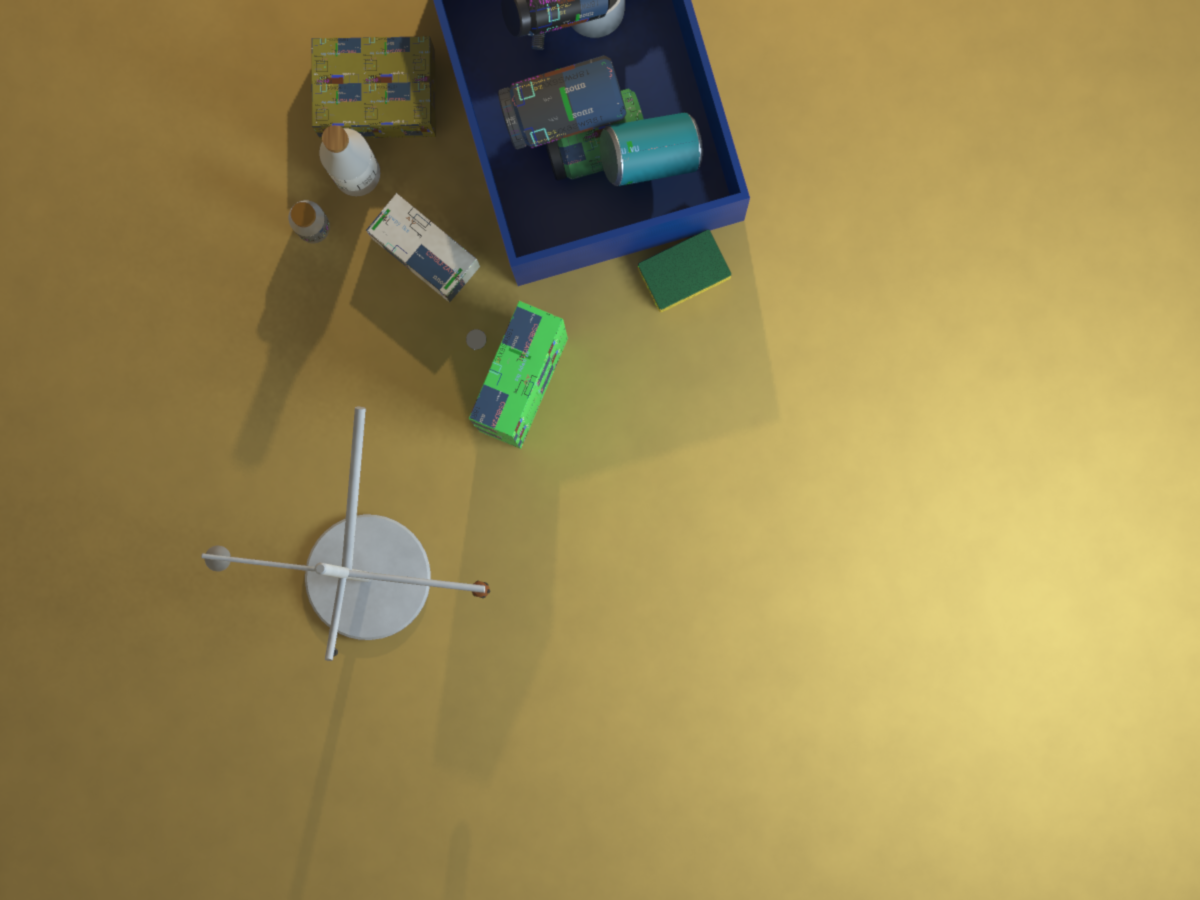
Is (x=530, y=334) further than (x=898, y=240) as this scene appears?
No

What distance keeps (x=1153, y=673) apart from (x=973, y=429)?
1.242ft

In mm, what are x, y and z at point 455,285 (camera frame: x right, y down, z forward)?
(-180, -205, 3116)

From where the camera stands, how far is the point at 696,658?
313.8 cm

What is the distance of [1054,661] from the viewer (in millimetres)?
3131

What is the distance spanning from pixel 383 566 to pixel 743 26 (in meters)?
0.83

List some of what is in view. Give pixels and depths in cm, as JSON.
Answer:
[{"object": "bottle", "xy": [349, 161], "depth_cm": 302.1}, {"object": "coin", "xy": [476, 339], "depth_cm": 316.9}]

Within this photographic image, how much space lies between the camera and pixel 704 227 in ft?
10.29

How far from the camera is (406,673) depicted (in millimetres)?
3143

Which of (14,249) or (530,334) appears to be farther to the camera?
(14,249)

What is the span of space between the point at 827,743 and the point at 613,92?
851 millimetres

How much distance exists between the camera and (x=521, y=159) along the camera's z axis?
3184 mm

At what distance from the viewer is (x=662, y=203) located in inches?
125.07

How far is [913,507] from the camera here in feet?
10.32

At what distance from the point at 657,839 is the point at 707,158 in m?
0.86

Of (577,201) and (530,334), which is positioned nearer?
(530,334)

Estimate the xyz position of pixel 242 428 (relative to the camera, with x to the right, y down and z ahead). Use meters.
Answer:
(-0.453, -0.027, 3.168)

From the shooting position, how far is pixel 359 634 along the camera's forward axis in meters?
3.13
